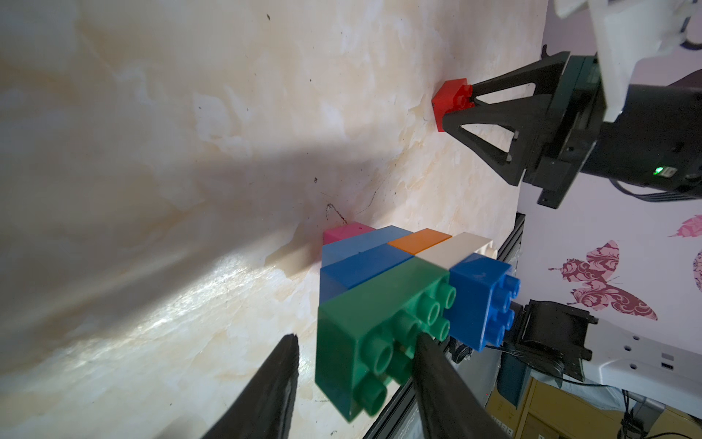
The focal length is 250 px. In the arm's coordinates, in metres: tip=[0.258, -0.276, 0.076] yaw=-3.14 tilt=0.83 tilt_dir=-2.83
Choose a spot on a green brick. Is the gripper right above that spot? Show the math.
Green brick: pixel (364, 304)
Where the gripper would land: (353, 349)
Gap right in the picture ≈ -0.002 m
Gap up in the picture ≈ 0.023 m
Picture right, in the arm's axes = (cos(yaw), sin(yaw)) = (cos(-3.14), sin(-3.14)) = (-1.000, -0.002)
Picture up, in the arm's axes = (-sin(yaw), cos(yaw)) = (0.002, -1.000)
Move = gap right × picture right + gap up × picture up = -0.002 × (-1.000, -0.002) + 0.023 × (0.002, -1.000) = (0.002, -0.023) m
Target = tip + move = (0.258, -0.276) + (0.002, -0.023) = (0.260, -0.299) m
Length of the move = √(0.002² + (-0.023)²) = 0.023 m
Lined up (within 0.02 m)? 0.023 ≥ 0.02, so no
